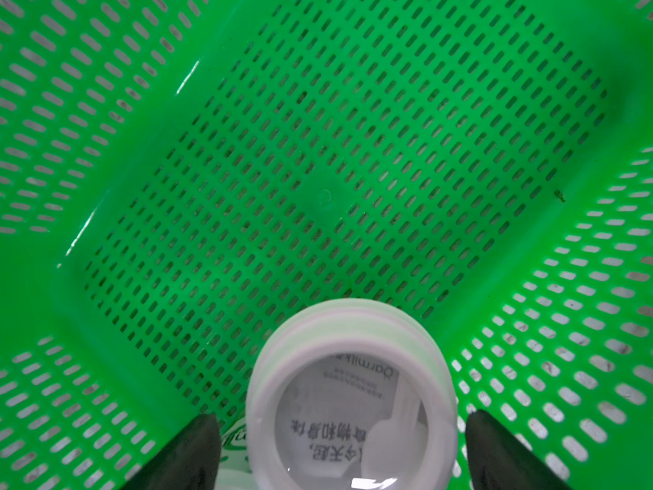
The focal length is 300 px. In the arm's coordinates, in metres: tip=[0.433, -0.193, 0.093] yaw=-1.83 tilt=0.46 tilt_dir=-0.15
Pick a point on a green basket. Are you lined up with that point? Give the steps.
Green basket: pixel (490, 155)
Going straight down, the gripper lands at: (342, 422)
Gap right in the picture ≈ 0.074 m
Gap up in the picture ≈ 0.099 m
Picture right, in the arm's axes = (cos(yaw), sin(yaw)) = (cos(-1.83), sin(-1.83)) = (-0.256, -0.967)
Picture up, in the arm's axes = (-sin(yaw), cos(yaw)) = (0.967, -0.256)
Move = gap right × picture right + gap up × picture up = 0.074 × (-0.256, -0.967) + 0.099 × (0.967, -0.256) = (0.077, -0.097) m
Target = tip + move = (0.433, -0.193) + (0.077, -0.097) = (0.510, -0.290) m
Length of the move = √(0.077² + (-0.097)²) = 0.124 m
Lined up (within 0.02 m)? 0.124 ≥ 0.02, so no
